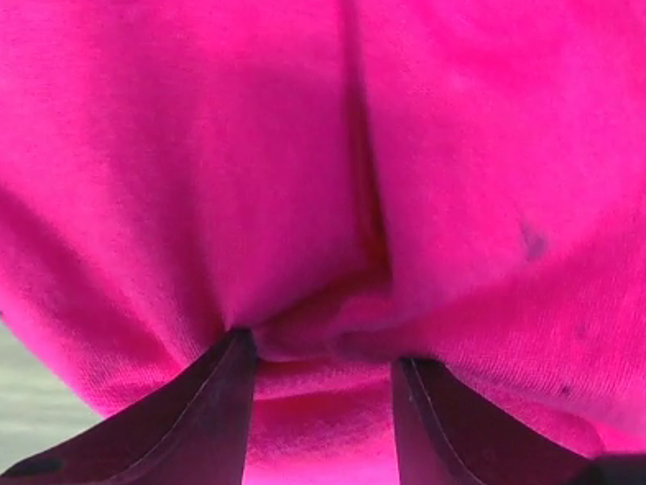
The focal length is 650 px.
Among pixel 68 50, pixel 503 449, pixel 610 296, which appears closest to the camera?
pixel 503 449

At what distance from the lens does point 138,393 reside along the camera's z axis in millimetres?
142

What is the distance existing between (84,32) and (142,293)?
51 millimetres

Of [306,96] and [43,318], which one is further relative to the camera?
[43,318]

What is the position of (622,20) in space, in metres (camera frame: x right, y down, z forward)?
(0.045, -0.033, 0.095)

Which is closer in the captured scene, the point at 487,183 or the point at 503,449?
the point at 503,449

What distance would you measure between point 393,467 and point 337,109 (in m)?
0.095

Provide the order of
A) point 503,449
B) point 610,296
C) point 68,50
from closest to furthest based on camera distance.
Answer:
point 503,449, point 68,50, point 610,296

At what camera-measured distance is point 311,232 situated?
12.1 centimetres

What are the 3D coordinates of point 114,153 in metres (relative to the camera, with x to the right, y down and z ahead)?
(-0.036, -0.015, 0.111)

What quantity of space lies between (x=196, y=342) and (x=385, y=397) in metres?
0.044

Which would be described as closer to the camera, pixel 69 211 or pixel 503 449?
pixel 503 449

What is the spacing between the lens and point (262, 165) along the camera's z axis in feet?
0.376

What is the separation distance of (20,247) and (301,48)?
0.215 ft

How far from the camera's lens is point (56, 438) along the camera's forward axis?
179 mm

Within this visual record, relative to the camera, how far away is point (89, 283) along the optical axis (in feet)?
0.421

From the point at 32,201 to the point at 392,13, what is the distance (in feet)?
0.235

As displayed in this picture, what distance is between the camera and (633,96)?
0.334ft

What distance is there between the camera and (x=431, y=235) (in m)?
0.116

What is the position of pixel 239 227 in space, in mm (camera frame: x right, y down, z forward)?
(-16, -3, 122)

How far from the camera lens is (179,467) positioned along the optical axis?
0.087 metres

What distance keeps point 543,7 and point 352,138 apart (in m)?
0.036

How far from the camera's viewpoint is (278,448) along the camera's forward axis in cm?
15.4
